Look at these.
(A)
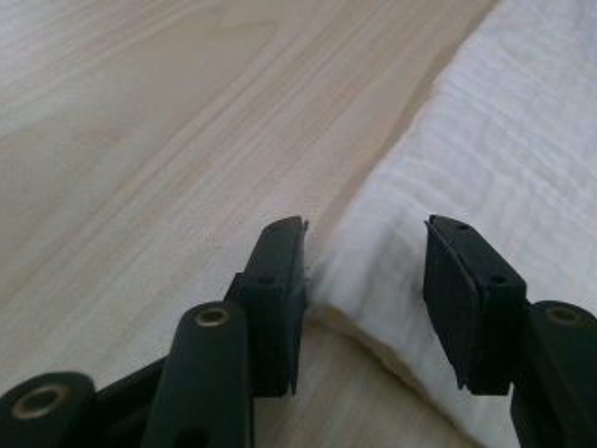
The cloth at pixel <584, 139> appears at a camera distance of 16.0 centimeters.
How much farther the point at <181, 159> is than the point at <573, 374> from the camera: 7.9 centimeters.
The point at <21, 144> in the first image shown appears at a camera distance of 12.5 centimeters.
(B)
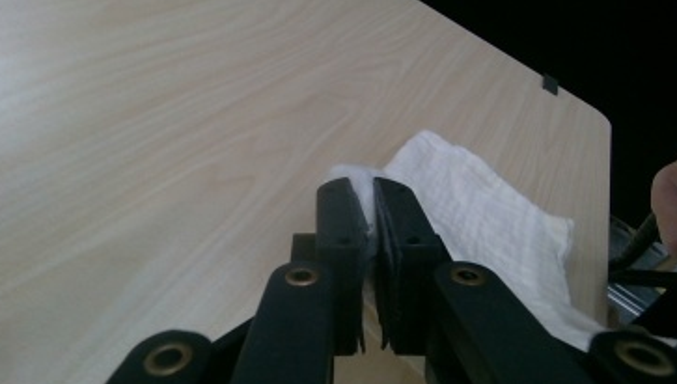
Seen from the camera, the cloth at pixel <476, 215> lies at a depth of 28.4 centimeters.
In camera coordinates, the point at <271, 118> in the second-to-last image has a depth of 14.3 centimeters.
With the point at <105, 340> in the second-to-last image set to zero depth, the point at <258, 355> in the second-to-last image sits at -3.0 centimeters.
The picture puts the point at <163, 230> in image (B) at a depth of 20.1 centimeters.
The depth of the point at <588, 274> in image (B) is 30.1 centimeters.
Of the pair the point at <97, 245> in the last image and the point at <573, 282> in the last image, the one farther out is the point at <573, 282> in the last image.
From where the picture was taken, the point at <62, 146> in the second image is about 21.0 centimeters away.
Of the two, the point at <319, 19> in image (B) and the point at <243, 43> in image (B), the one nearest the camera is the point at <243, 43> in image (B).
